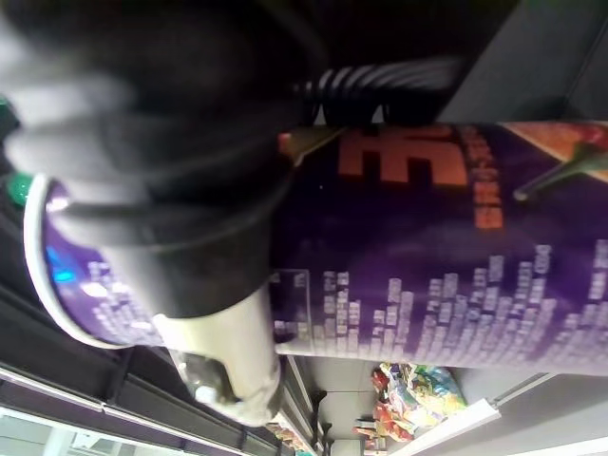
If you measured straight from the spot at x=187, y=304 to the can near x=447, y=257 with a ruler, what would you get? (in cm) 6.0
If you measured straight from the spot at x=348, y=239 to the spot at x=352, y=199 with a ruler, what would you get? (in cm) 1.0
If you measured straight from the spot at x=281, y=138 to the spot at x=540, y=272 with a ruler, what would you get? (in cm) 7.4
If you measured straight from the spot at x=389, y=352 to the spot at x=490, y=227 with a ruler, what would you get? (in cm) 4.2
